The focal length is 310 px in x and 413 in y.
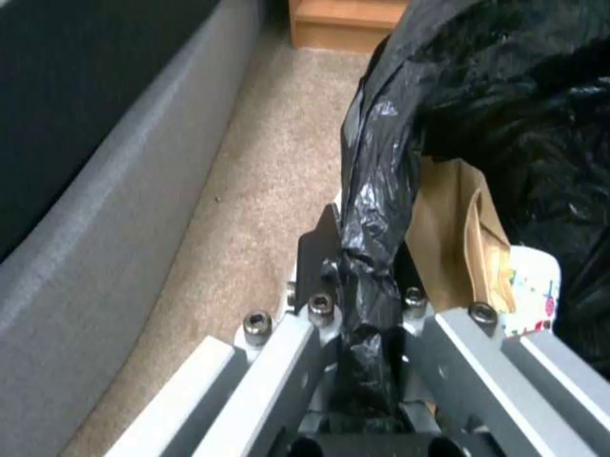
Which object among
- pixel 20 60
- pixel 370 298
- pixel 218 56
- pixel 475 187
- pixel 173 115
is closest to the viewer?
pixel 370 298

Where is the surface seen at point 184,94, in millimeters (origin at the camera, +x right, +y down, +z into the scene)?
(-181, -157, 470)

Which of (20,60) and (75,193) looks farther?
(75,193)

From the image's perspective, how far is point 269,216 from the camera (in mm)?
521

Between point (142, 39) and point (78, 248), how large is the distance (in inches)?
8.23

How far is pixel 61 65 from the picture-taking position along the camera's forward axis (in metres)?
0.301

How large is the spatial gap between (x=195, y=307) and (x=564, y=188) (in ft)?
1.399

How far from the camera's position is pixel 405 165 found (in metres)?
0.104

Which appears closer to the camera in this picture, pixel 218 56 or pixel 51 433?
pixel 51 433

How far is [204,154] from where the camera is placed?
0.559m

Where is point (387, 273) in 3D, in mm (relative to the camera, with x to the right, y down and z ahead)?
(26, 10, 98)

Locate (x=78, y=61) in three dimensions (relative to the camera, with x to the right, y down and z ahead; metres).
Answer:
(-0.231, -0.131, 0.315)

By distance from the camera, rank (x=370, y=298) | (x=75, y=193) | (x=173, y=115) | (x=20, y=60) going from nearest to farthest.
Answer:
(x=370, y=298) < (x=20, y=60) < (x=75, y=193) < (x=173, y=115)

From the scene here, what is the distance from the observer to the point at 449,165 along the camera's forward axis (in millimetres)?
171

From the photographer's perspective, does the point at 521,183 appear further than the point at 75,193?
No

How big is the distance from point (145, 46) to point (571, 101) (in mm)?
437

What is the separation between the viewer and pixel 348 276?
3.88 inches

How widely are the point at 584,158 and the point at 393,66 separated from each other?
0.137 m

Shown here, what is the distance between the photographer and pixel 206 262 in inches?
19.34

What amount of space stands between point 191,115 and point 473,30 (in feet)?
1.517

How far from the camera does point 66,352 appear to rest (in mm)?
328

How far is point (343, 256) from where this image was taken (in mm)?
102

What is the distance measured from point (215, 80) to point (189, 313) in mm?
317
